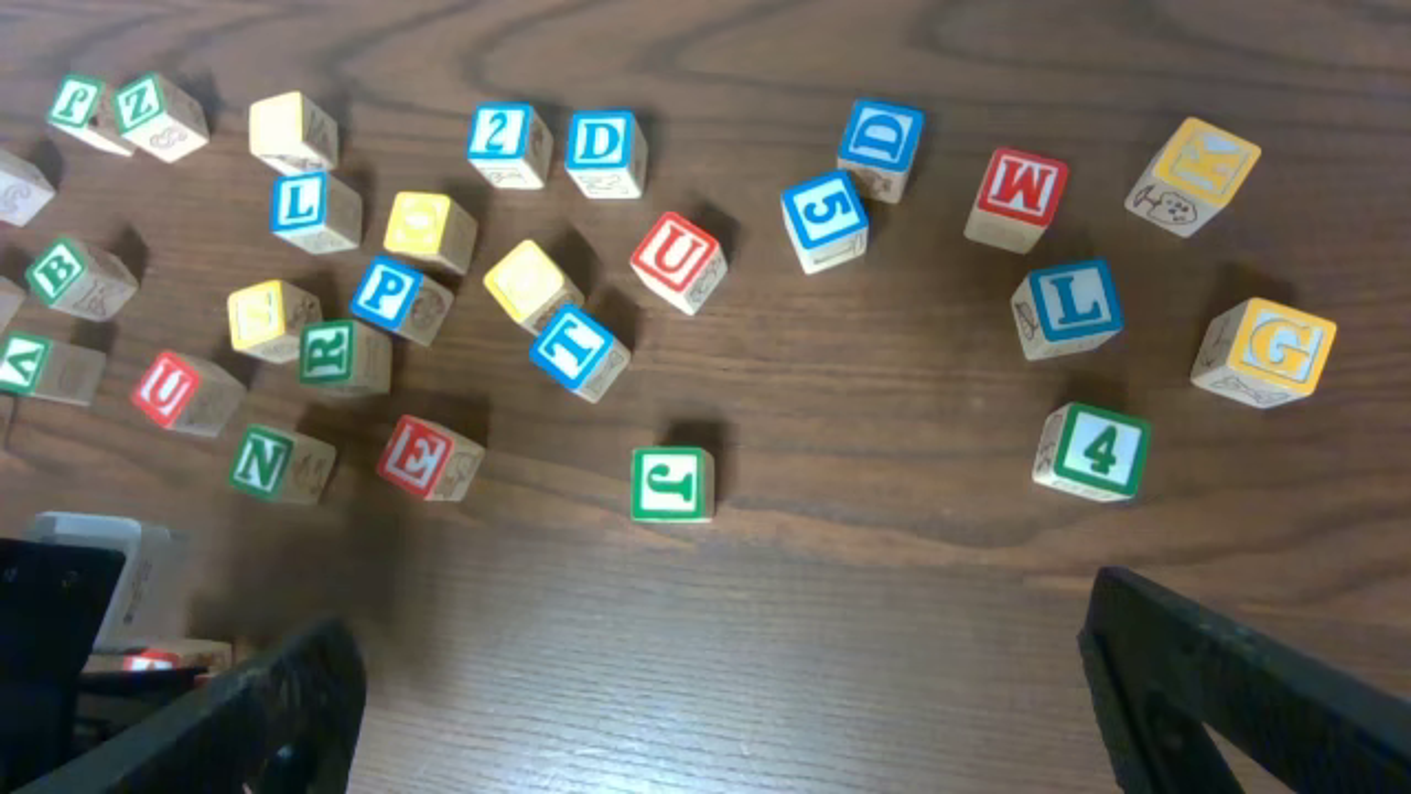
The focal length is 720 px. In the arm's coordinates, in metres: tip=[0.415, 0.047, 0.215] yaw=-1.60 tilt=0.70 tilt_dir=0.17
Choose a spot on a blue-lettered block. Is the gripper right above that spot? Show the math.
Blue-lettered block: at (1065, 305)
Spot straight below the gripper: (784, 604)
Offset right in the image ~ 0.116 m
Offset up in the image ~ 0.115 m
Image right, in the arm's axes = (cos(yaw), sin(yaw)) = (cos(-1.60), sin(-1.60)) = (-0.029, -1.000)
Image up, in the arm's axes = (-sin(yaw), cos(yaw)) = (1.000, -0.029)
Move = offset right * image right + offset up * image up = 0.116 * (-0.029, -1.000) + 0.115 * (1.000, -0.029) = (0.112, -0.119) m
New position = tip + move = (0.415, 0.047) + (0.112, -0.119) = (0.527, -0.072) m
Distance to move = sqrt(0.112**2 + (-0.119)**2) = 0.163 m
Lined up (within 0.02 m)? 0.163 >= 0.02, so no
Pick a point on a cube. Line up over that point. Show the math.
Cube: at (1090, 462)
Spot straight below the gripper: (784, 604)
Offset right in the image ~ 0.118 m
Offset up in the image ~ 0.053 m
Image right, in the arm's axes = (cos(yaw), sin(yaw)) = (cos(-1.60), sin(-1.60)) = (-0.029, -1.000)
Image up, in the arm's axes = (-sin(yaw), cos(yaw)) = (1.000, -0.029)
Move = offset right * image right + offset up * image up = 0.118 * (-0.029, -1.000) + 0.053 * (1.000, -0.029) = (0.050, -0.120) m
New position = tip + move = (0.415, 0.047) + (0.050, -0.120) = (0.465, -0.073) m
Distance to move = sqrt(0.050**2 + (-0.120)**2) = 0.130 m
Already lined up (within 0.02 m)? 0.130 >= 0.02, so no
